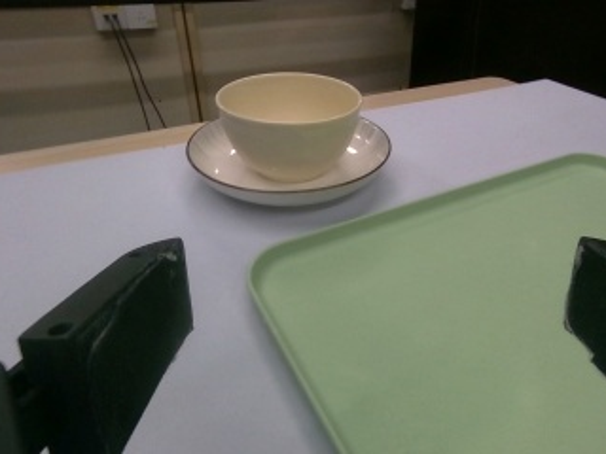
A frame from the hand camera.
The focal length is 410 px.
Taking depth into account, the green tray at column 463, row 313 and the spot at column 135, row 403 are 8 in apart.
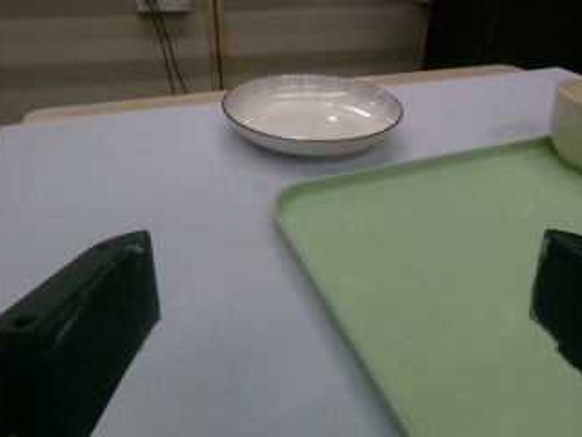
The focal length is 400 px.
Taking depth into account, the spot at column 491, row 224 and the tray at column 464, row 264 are 2 in apart.
